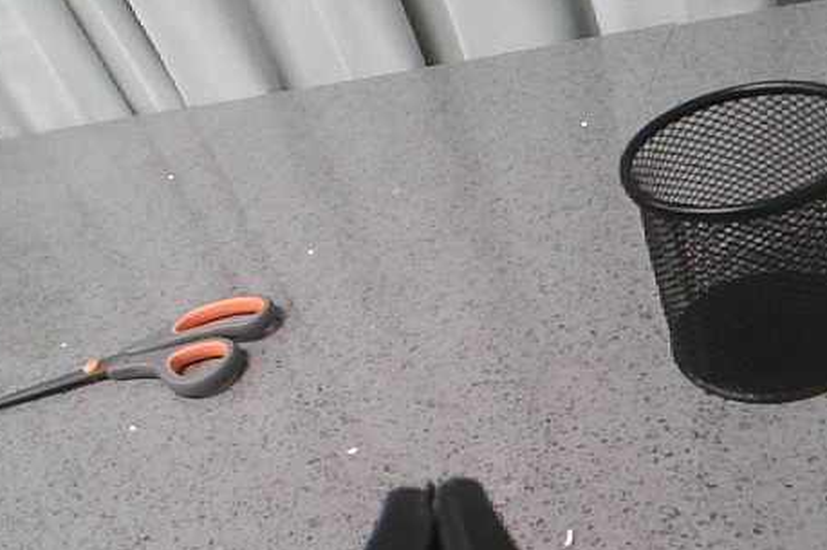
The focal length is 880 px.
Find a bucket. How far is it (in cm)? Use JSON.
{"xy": [762, 246], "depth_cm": 30.2}
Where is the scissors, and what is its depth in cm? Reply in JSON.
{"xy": [145, 357], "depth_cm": 52.5}
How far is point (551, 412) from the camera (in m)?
0.384
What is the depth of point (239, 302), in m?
0.528
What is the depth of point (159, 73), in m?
0.870
